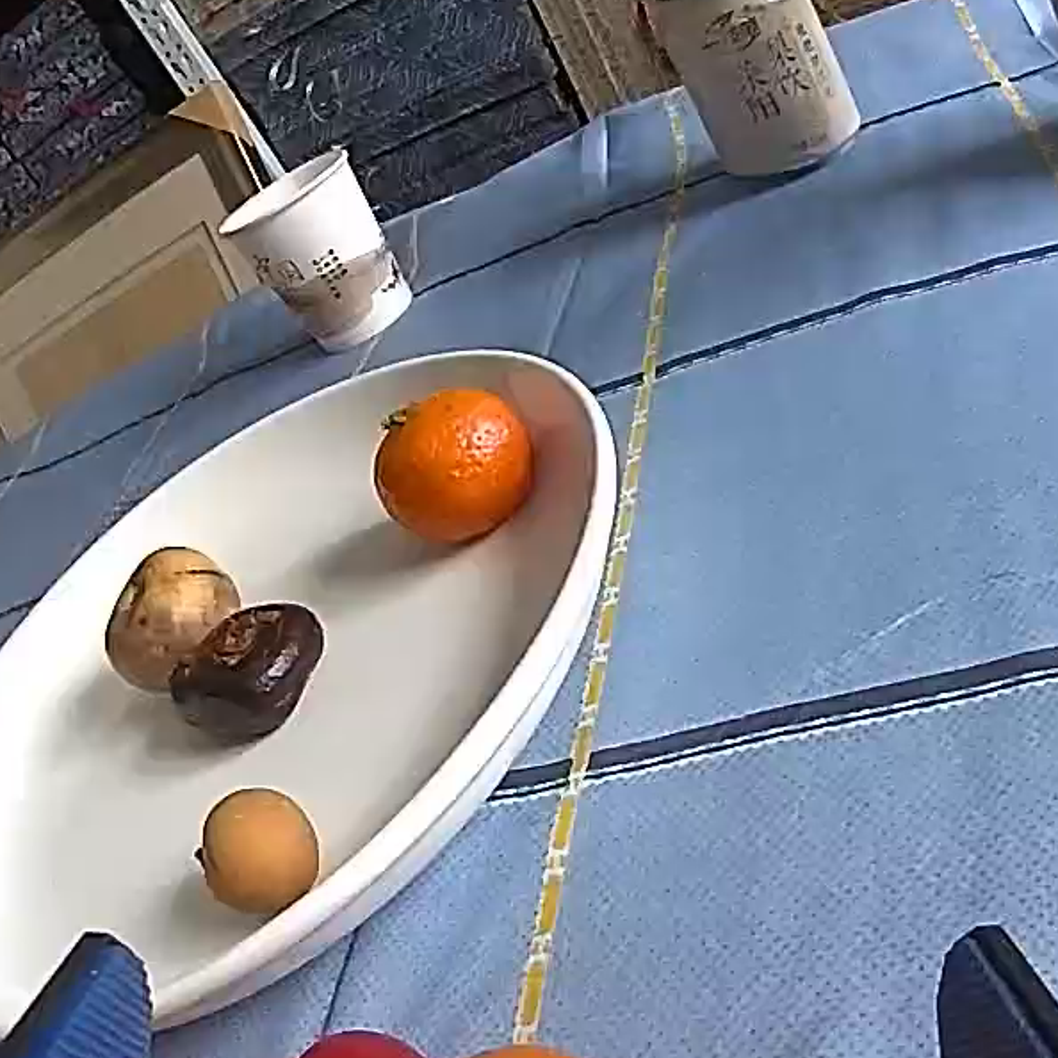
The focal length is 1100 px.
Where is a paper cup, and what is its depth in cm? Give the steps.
Position in the image: (309, 232)
Opposite edges: (275, 292), (379, 222)
Apparent size = √((379 - 275)² + (292 - 222)²) = 125 px
True size ≈ 5.9 cm
Distance = focal length · true size / apparent size = 1100 · 5.9 / 125 = 51.9 cm
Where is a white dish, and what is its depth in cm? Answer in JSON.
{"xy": [61, 802], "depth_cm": 33.7}
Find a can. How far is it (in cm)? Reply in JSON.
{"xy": [734, 22], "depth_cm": 37.7}
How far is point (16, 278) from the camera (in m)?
1.373
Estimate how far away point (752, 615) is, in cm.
25.5
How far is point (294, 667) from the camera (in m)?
0.295
